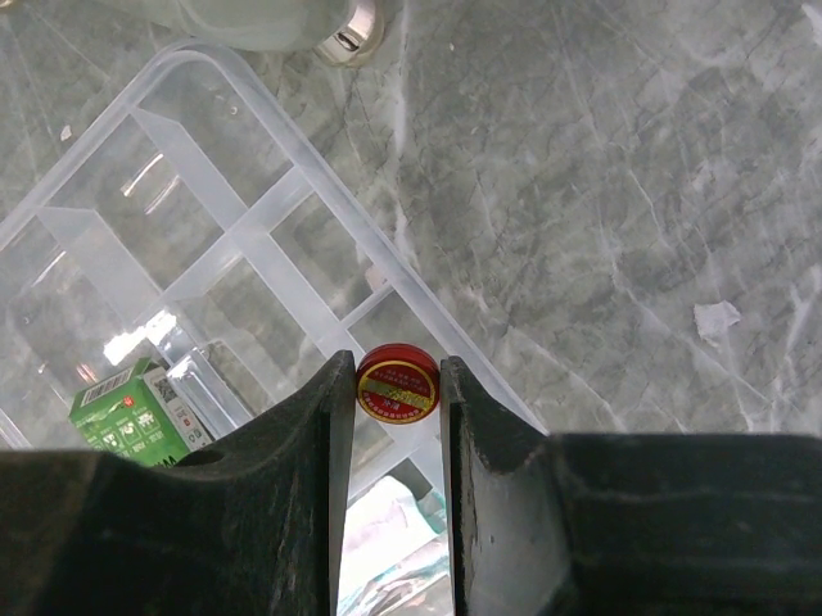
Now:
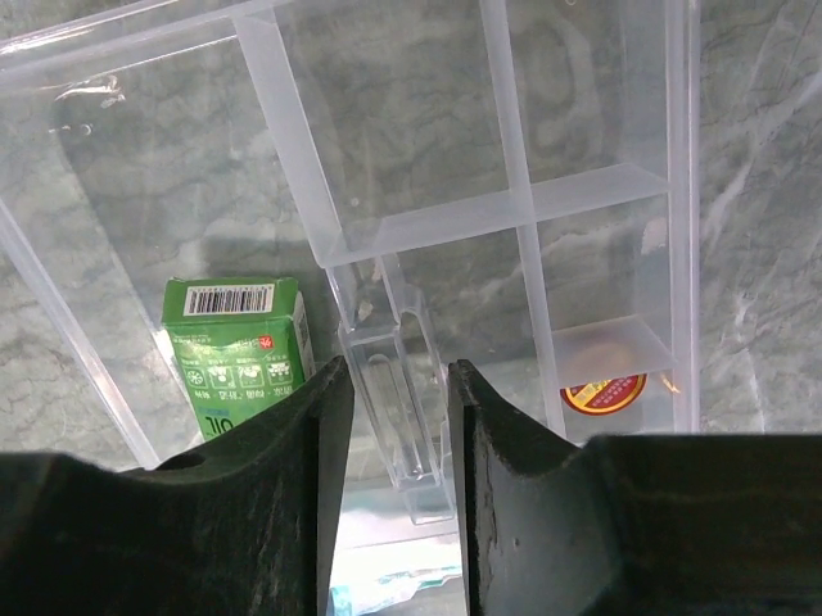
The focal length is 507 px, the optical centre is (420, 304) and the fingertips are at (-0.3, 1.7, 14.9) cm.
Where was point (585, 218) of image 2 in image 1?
[321, 293]
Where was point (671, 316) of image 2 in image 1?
[427, 329]
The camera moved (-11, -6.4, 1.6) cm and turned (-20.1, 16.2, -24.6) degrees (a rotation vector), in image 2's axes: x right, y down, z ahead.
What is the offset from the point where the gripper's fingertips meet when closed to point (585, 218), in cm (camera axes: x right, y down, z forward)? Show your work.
Same point in image 1: (321, 293)
Lens distortion: small
With the camera's turn undone = (321, 293) rotated by (20.1, -16.2, 24.6) degrees = (205, 14)
Shift in x = 205 − 585 = -380 px
Pixels from centre = 205 − 420 = -215 px
Depth = (focal length × move right − pixels from centre × move ahead) / shift = (507 × (-11) − (-215) × 1.6) / (-380) = (-5577 − (-344)) / (-380) = -5233 / (-380) = 13.8 cm
Right of the camera = (x − centre x) × depth / focal length = (585 − 420) × 13.8 / 507 = 4.5 cm
Down from the camera = (y − centre y) × depth / focal length = (218 − 304) × 13.8 / 507 = -2.3 cm
Offset = (right, down, depth) − fingertips = (4.5, -2.3, 13.8) − (-0.3, 1.7, 14.9) = (4.8, -4.0, -1.1) cm
Between the fingers? no
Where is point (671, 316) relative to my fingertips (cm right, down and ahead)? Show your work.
Same point in image 1: (427, 329)
Lens distortion: small
With the camera's turn undone = (427, 329) rotated by (20.1, -16.2, 24.6) degrees = (309, 116)
Shift in x = 309 − 671 = -362 px
Pixels from centre = 309 − 420 = -111 px
Depth = (focal length × move right − pixels from centre × move ahead) / shift = (507 × (-11) − (-111) × 1.6) / (-362) = (-5577 − (-177.6)) / (-362) = -5399.4 / (-362) = 14.9 cm
Right of the camera = (x − centre x) × depth / focal length = (671 − 420) × 14.9 / 507 = 7.4 cm
Down from the camera = (y − centre y) × depth / focal length = (316 − 304) × 14.9 / 507 = 0.4 cm
Offset = (right, down, depth) − fingertips = (7.4, 0.4, 14.9) − (-0.3, 1.7, 14.9) = (7.7, -1.3, 0.0) cm
Between the fingers? no
